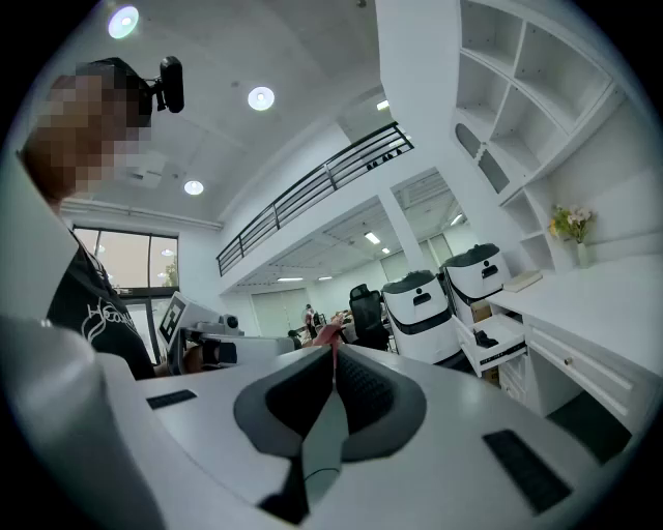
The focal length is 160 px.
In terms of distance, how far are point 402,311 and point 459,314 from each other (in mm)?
654

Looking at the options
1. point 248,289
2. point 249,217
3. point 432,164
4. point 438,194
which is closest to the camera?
point 432,164

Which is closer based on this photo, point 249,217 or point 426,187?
point 426,187

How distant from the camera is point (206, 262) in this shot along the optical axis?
4299mm

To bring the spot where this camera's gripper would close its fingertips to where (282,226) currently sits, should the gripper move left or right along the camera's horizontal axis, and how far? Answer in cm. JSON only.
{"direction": "left", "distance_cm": 113.0}

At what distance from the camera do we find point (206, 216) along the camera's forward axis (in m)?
4.67

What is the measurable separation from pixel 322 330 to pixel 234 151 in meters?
4.71

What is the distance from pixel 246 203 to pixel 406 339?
17.050ft

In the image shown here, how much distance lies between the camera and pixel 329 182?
2.92m

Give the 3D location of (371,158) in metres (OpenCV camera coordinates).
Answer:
(0.738, -2.088, 2.610)

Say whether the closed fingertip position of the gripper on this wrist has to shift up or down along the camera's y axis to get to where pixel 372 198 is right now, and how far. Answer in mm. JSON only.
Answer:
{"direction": "up", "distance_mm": 1188}

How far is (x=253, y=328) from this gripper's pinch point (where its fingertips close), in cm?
596.3

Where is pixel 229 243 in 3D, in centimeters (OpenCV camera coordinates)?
(-324.8, -74.3, 436.9)

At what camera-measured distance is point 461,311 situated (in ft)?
4.14

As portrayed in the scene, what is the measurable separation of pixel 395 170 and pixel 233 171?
430.8 centimetres

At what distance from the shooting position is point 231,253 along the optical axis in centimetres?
435.1

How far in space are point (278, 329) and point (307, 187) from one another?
5.10m

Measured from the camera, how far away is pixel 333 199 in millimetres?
2690

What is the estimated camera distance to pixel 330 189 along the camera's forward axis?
114.64 inches

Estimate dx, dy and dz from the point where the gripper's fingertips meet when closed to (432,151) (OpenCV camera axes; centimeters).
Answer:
(143.2, -171.4, 160.6)

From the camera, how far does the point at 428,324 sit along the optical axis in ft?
4.09

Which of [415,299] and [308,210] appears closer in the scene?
[415,299]

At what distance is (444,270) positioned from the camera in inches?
58.53

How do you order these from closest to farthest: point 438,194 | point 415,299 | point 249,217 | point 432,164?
point 415,299
point 432,164
point 438,194
point 249,217

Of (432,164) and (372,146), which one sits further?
(372,146)

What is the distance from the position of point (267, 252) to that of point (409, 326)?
317.3 centimetres

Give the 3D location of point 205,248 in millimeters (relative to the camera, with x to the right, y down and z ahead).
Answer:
(-4267, -620, 4387)
